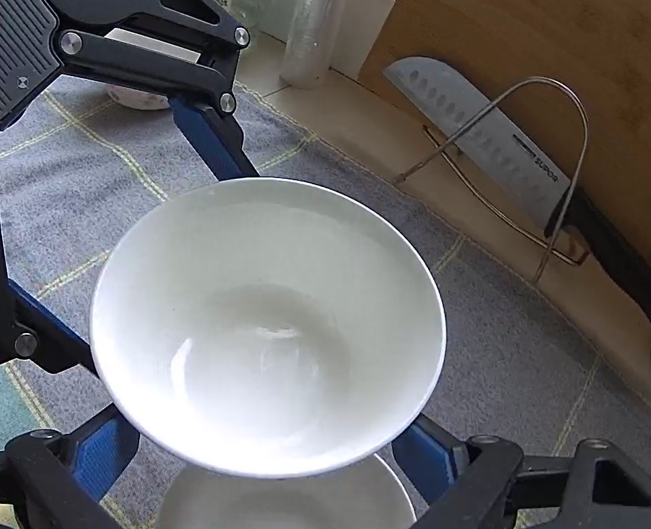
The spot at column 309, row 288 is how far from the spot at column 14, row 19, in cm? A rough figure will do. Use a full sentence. The straight-line distance between the spot at column 14, row 19 and the spot at column 309, row 288 is 13 centimeters.
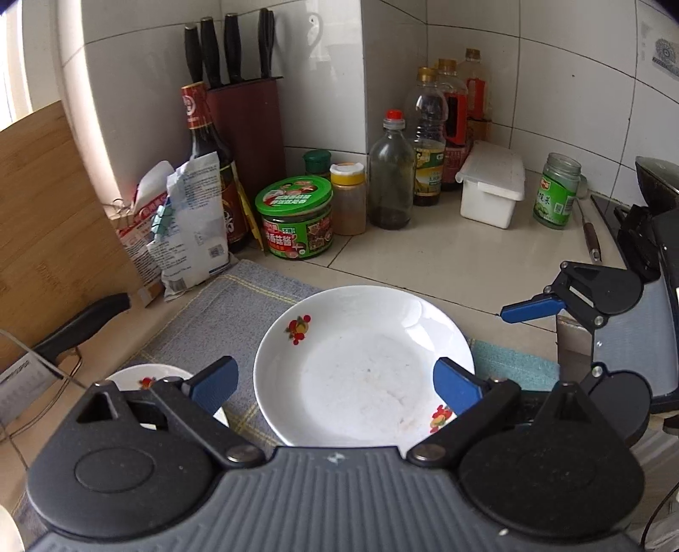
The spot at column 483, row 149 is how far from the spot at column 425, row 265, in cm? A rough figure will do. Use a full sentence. The straight-line distance between the spot at column 425, row 265 and the spot at column 483, row 149 is 34 centimeters.
